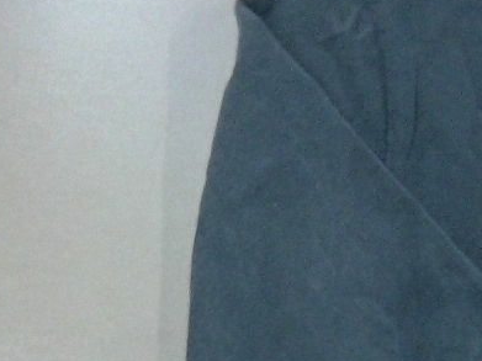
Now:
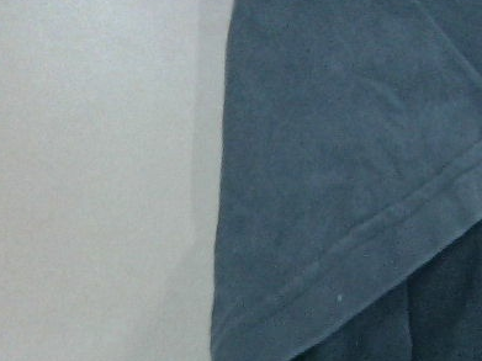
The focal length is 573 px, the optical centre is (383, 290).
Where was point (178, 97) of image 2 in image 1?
[140, 325]
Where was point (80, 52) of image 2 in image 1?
[31, 279]
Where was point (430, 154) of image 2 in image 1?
out of view
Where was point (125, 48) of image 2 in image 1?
[81, 269]
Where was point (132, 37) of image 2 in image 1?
[90, 254]
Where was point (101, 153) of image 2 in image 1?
out of view
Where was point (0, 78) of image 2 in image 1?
out of view
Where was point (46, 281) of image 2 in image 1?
out of view
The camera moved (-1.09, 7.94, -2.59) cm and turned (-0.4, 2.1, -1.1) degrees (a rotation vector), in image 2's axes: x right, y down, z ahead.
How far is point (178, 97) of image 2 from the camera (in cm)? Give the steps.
In image 1: (140, 325)
Lens distortion: small
Without the rotation = (140, 325) rotated by (0.4, -2.1, 1.1) degrees = (114, 317)
Shift in y = 317 - 97 = 220 px
Pixels from centre = 317 - 290 = 27 px
Depth = (focal length · move down - pixels from centre · move ahead) / shift = (573 · 7.94 - 27 · (-2.59)) / 220 = (4549.62 - (-69.93)) / 220 = 4619.55 / 220 = 21.0 cm
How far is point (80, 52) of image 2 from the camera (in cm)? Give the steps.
In image 1: (31, 279)
Lens distortion: small
Without the rotation = (31, 279) rotated by (0.4, -2.1, 1.1) degrees = (2, 268)
Shift in y = 268 - 52 = 216 px
Pixels from centre = 268 - 290 = -22 px
Depth = (focal length · move down - pixels from centre · move ahead) / shift = (573 · 7.94 - (-22) · (-2.59)) / 216 = (4549.62 - 56.98) / 216 = 4492.64 / 216 = 20.8 cm
